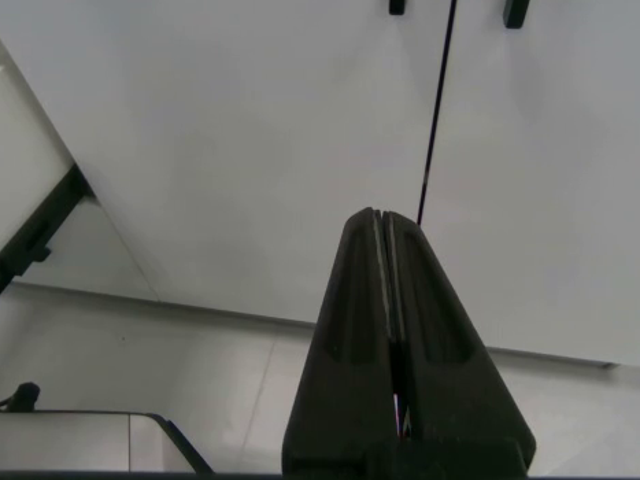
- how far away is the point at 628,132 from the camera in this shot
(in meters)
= 0.36
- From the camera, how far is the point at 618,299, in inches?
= 21
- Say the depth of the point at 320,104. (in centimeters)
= 41
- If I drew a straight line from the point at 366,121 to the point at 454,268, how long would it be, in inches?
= 9
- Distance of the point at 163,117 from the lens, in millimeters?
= 459
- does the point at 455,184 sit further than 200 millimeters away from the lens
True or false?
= true
